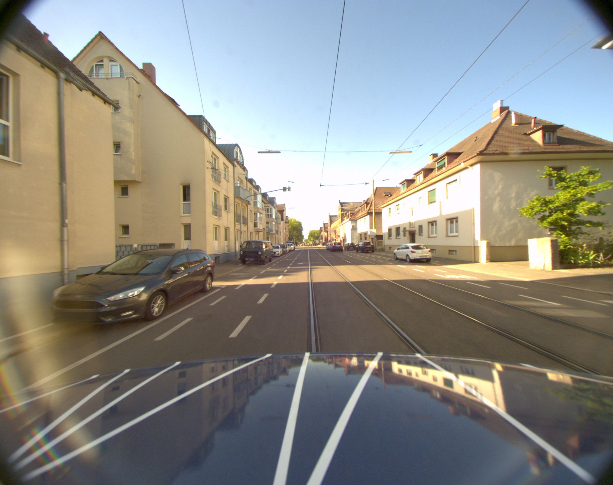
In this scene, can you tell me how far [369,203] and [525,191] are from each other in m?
28.5

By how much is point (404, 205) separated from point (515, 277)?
54.5 ft

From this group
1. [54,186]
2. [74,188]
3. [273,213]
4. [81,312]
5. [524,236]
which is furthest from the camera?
[273,213]

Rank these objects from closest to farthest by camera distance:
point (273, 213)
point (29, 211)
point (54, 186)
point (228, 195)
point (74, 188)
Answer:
point (29, 211), point (54, 186), point (74, 188), point (228, 195), point (273, 213)

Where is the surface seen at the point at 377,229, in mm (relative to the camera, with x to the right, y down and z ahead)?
(12934, -2936, 39936)

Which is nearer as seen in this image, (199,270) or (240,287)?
(199,270)

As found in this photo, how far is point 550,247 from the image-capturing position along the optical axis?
391 inches

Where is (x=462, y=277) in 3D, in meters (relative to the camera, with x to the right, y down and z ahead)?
(7.63, 1.60, 10.61)

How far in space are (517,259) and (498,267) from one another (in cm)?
260

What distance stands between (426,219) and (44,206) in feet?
77.7

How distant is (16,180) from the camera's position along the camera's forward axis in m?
5.16

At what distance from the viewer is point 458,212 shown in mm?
16177

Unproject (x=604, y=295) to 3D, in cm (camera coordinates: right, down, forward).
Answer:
(942, 161, 683)

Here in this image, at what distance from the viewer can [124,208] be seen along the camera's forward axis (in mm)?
14617

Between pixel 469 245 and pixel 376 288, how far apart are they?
11529 millimetres

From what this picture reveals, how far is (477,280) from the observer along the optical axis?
32.3ft

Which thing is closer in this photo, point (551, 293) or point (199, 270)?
point (199, 270)

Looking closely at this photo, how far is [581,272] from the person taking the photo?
9.95 meters

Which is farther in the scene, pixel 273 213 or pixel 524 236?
pixel 273 213

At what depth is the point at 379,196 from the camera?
42.7m

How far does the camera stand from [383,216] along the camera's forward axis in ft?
105

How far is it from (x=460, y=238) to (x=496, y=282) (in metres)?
7.61

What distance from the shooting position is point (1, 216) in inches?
193
